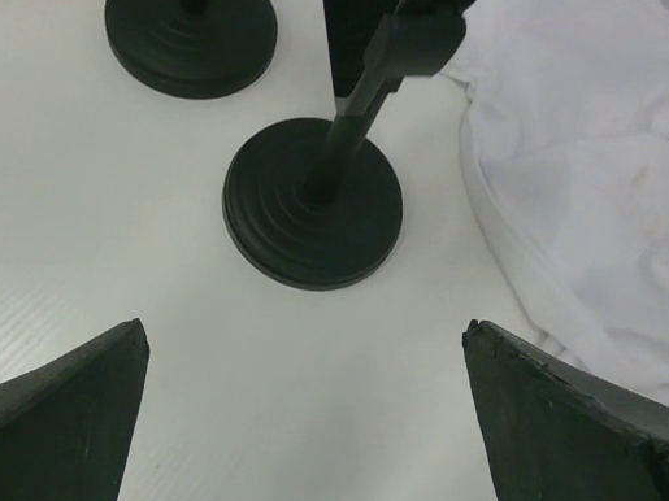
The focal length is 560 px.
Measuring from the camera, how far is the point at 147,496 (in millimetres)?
273

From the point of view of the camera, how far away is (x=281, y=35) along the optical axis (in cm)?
39.5

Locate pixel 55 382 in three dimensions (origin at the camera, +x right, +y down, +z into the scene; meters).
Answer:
(-0.049, 0.023, 0.096)

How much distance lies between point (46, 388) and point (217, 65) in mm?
301

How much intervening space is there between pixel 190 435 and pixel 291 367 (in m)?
0.065

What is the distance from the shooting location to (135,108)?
349 mm

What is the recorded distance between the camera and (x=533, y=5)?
456mm

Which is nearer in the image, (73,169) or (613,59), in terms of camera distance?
(73,169)

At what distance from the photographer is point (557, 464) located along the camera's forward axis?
3.74 inches

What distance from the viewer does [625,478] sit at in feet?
0.245

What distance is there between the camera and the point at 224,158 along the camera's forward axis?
1.150ft

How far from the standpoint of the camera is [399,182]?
375 mm

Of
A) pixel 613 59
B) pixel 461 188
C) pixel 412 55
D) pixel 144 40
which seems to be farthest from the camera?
pixel 613 59

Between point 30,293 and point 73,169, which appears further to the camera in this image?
point 73,169

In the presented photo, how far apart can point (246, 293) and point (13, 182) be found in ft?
0.483

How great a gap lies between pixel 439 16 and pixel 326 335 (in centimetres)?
20.8

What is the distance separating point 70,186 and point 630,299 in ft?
1.105

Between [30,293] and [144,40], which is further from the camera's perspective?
[144,40]

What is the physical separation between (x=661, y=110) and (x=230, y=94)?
29.0 centimetres

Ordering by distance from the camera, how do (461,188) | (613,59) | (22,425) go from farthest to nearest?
(613,59) → (461,188) → (22,425)

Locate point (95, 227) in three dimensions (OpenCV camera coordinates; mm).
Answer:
(-137, -13, 315)

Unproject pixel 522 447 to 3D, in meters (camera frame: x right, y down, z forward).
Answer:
(0.037, 0.039, 0.110)

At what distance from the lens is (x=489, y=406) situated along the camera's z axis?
0.428 ft
